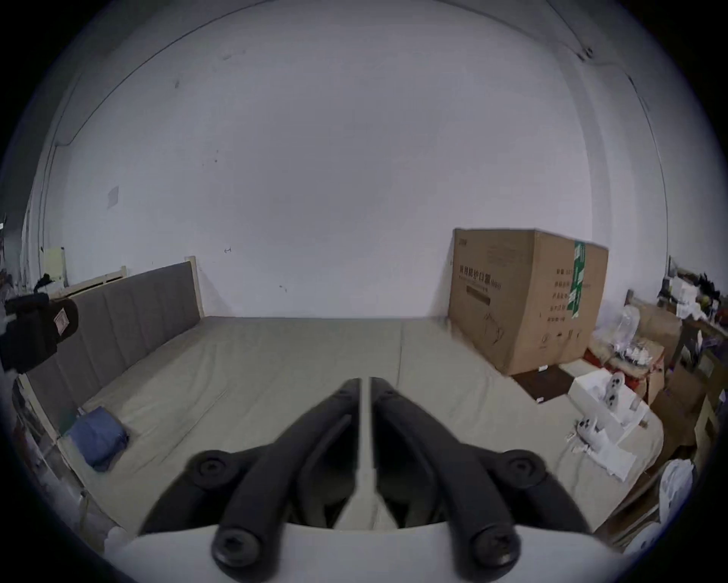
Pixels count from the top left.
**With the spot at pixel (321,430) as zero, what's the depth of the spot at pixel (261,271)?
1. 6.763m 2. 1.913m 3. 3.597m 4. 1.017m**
4. 1.017m

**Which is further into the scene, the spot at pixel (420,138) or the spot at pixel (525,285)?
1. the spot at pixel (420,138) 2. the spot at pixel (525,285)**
1. the spot at pixel (420,138)

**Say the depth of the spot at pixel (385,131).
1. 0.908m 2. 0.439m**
1. 0.908m

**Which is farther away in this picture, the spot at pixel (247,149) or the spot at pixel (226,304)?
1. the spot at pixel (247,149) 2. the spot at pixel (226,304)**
2. the spot at pixel (226,304)

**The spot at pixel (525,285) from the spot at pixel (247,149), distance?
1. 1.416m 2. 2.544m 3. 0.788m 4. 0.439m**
1. 1.416m

